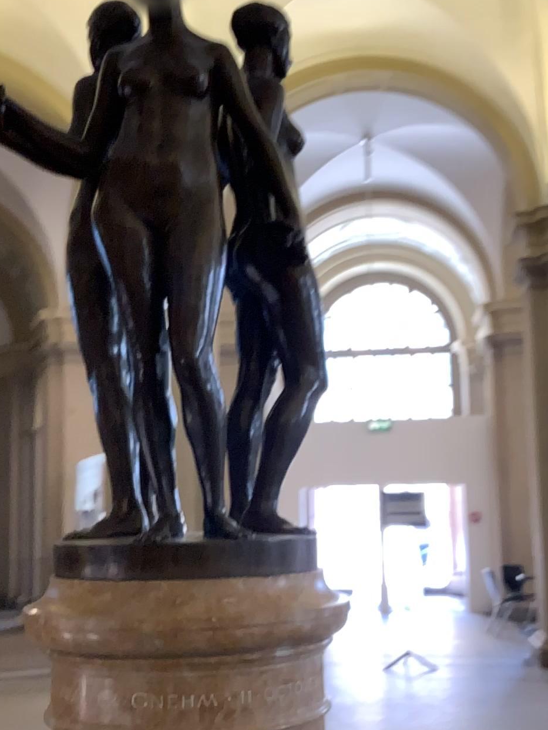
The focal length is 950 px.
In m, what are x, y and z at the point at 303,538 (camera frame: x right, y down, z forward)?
(0.05, 0.28, 1.52)

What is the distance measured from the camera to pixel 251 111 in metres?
1.60

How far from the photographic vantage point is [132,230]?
1.47 metres

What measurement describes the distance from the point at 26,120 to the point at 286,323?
1.76 feet

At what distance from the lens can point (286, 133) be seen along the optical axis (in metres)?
1.64

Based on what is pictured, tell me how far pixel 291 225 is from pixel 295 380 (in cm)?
26

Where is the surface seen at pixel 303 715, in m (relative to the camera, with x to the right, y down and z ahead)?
(0.05, 0.54, 1.44)

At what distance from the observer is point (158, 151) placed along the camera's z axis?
148 cm

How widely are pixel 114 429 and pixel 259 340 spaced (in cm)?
32

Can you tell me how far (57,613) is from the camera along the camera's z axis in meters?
1.39

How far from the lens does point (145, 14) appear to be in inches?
66.9

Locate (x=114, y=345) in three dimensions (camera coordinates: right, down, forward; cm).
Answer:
(-25, -3, 152)

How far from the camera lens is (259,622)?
1347 mm

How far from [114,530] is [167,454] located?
16cm

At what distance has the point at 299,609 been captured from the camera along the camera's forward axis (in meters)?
1.39

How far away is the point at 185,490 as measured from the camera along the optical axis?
145 centimetres
